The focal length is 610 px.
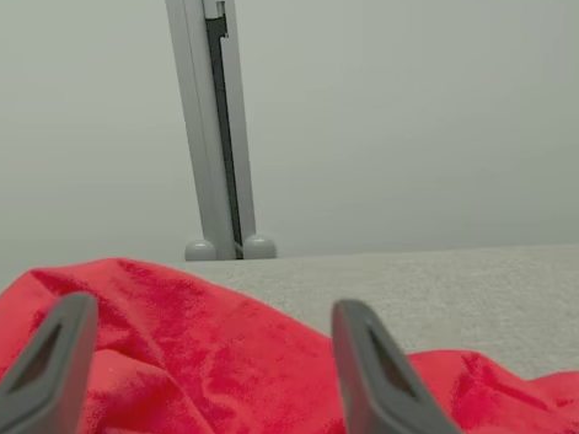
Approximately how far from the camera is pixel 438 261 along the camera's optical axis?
398mm

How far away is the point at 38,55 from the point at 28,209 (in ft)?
0.603

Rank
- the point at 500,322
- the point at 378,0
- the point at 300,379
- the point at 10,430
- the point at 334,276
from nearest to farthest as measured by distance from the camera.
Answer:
the point at 10,430 < the point at 300,379 < the point at 500,322 < the point at 334,276 < the point at 378,0

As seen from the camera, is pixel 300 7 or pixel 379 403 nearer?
pixel 379 403

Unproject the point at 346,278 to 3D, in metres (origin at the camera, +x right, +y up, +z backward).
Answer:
(0.035, -0.038, -0.381)

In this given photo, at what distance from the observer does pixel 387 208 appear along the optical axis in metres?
0.692

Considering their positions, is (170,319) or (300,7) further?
(300,7)

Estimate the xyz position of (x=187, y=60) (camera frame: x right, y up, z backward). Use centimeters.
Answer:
(-10.7, 16.2, -63.7)

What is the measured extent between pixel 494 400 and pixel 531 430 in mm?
19

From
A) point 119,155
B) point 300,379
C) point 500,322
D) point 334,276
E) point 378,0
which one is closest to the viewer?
point 300,379

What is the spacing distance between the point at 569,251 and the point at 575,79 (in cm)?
29.1

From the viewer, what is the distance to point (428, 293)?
13.97 inches

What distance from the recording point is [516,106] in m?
0.639

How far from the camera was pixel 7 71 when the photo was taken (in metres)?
0.643

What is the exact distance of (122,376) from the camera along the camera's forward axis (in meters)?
0.173

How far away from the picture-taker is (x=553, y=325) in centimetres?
31.5

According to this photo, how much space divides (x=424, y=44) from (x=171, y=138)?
27.5cm

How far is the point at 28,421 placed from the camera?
7.3cm

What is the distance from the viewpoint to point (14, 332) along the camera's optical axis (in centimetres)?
17.9

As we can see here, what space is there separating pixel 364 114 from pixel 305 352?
0.451 m

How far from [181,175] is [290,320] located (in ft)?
1.530

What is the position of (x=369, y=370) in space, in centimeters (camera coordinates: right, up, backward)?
(1.2, -2.3, -8.9)

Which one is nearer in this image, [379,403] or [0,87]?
[379,403]
